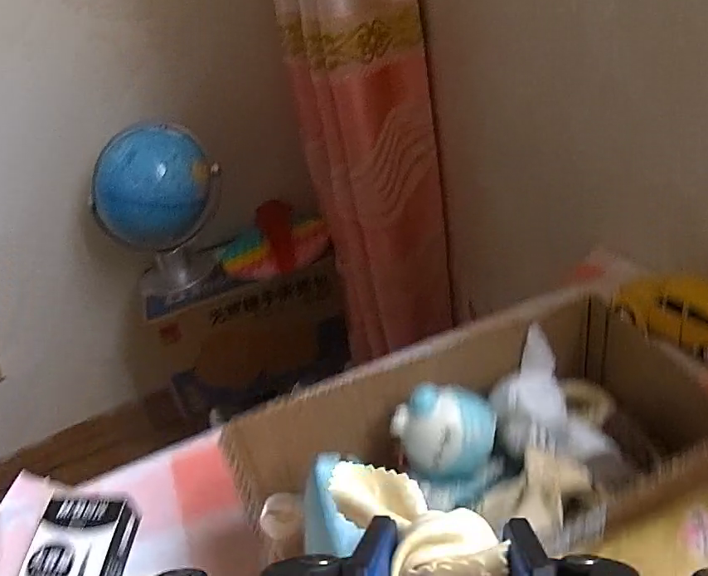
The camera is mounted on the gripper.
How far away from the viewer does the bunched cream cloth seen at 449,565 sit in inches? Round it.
5
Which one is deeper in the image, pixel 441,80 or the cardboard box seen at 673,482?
pixel 441,80
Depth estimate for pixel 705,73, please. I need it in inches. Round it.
15
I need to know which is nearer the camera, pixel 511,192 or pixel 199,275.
pixel 511,192
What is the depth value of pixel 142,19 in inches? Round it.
39
